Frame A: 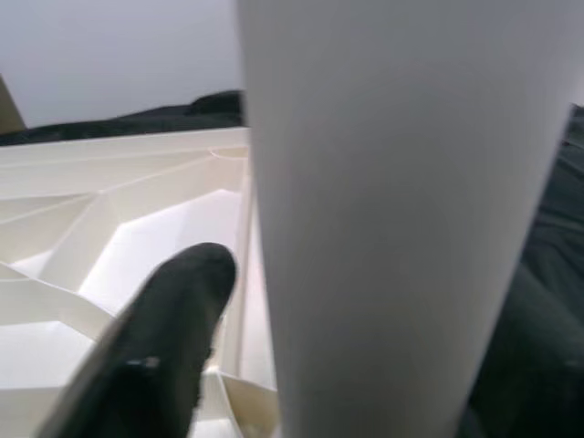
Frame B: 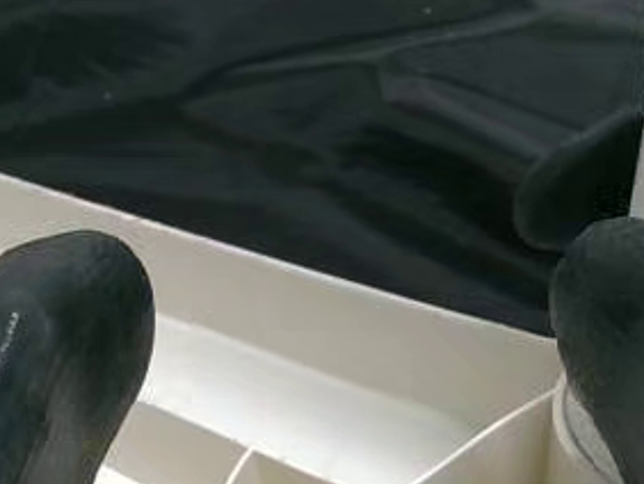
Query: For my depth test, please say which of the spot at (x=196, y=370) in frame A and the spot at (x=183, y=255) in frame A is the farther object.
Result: the spot at (x=183, y=255) in frame A
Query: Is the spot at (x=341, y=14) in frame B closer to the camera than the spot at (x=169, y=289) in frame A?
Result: no
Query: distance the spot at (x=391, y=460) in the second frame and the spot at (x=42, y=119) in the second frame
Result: 21.4 centimeters
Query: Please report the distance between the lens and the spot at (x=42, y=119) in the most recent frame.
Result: 35.4 centimeters
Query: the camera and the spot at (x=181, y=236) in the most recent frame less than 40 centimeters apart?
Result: yes
